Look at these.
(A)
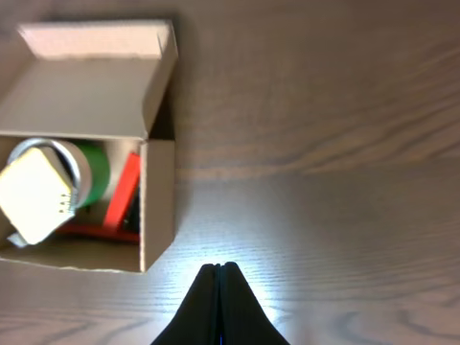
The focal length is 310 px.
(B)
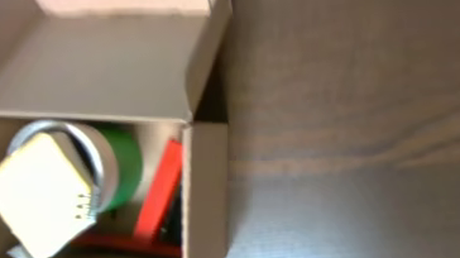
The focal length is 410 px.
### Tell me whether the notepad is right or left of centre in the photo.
Left.

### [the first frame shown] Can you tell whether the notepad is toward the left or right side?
Left.

